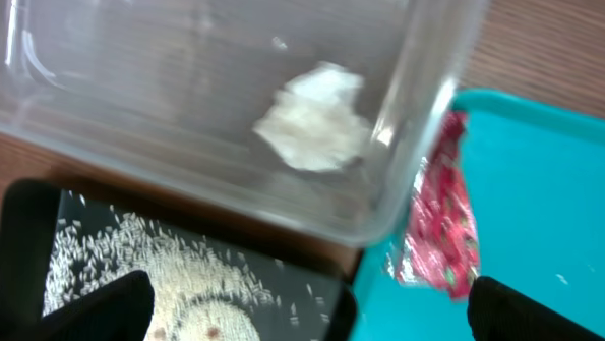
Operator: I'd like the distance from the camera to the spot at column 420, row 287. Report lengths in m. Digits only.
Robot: 0.258
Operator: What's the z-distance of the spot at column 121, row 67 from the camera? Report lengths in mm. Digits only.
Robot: 259
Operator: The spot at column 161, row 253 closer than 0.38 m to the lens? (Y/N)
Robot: Y
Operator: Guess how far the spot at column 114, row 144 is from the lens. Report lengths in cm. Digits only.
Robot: 27.0
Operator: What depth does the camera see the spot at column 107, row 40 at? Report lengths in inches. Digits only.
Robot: 10.1
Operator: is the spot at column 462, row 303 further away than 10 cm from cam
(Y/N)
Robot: Y
